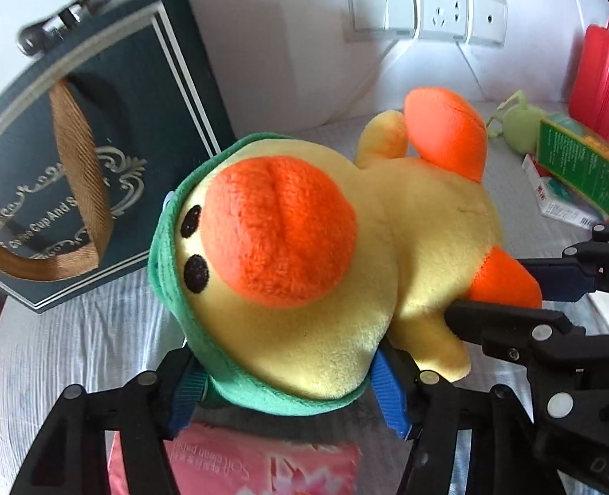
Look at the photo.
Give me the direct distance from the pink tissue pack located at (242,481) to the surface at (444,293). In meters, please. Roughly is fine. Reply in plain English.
The pink tissue pack located at (242,481) and the surface at (444,293) sit about 0.11m from each other.
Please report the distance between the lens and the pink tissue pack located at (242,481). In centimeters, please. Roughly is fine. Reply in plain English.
In camera coordinates, the pink tissue pack located at (242,481) has a depth of 7cm.
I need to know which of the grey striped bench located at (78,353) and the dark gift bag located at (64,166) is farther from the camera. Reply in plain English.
Of the grey striped bench located at (78,353) and the dark gift bag located at (64,166), the more remote from the camera is the grey striped bench.
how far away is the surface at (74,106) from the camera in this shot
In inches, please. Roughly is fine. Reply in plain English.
Seen from the camera, the surface at (74,106) lies at a depth of 3in.
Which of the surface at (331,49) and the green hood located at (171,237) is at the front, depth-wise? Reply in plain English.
Of the surface at (331,49) and the green hood located at (171,237), the camera is closer to the green hood located at (171,237).
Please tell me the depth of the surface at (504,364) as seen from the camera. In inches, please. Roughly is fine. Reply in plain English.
In camera coordinates, the surface at (504,364) has a depth of 5in.
